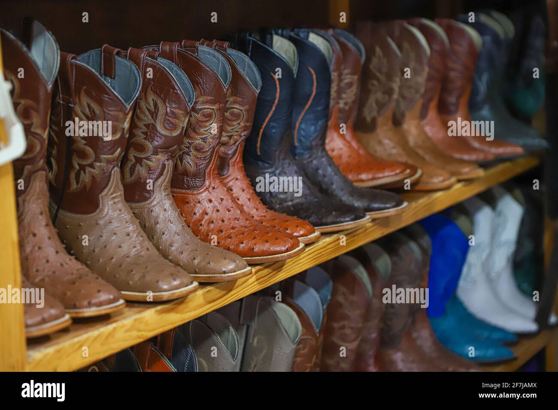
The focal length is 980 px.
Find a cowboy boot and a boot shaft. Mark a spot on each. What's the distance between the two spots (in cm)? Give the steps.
Cowboy boot: pixel (100, 178), depth ≈ 143.1 cm
Boot shaft: pixel (90, 125), depth ≈ 139.5 cm
Gap in the image plane ≈ 7.6 cm
Depth gap = 143.1 - 139.5 = 3.6 cm
Straight-line distance = sqrt(gap in the image plane^2 + depth gap^2) = sqrt(7.6^2 + 3.6^2) = 8.4 cm
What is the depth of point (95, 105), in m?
1.39
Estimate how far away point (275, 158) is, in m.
1.86
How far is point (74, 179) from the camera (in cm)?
143.3
